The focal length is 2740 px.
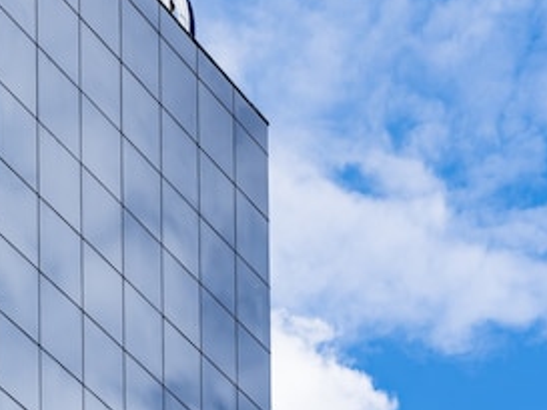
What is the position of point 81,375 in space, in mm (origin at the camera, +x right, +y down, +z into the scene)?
(-5027, 4453, 71492)

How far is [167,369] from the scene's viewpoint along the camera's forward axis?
253 ft

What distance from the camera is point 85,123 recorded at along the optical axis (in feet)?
245

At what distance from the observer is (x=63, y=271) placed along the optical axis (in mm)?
71512

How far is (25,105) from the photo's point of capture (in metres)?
71.2

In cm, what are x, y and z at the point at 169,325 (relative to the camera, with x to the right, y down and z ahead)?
(-296, 342, 7790)

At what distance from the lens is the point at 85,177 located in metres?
73.9

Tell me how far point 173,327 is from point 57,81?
8859 millimetres

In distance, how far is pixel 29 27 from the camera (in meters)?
72.3

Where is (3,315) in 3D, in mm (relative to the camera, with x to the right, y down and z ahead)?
(-6712, 2735, 67824)

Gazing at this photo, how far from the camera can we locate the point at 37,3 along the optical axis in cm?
7308

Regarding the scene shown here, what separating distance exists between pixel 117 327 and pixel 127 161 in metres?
5.21

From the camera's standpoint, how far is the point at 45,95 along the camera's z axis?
72431 mm

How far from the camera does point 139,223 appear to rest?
7697 cm

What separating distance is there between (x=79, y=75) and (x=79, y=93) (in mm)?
565
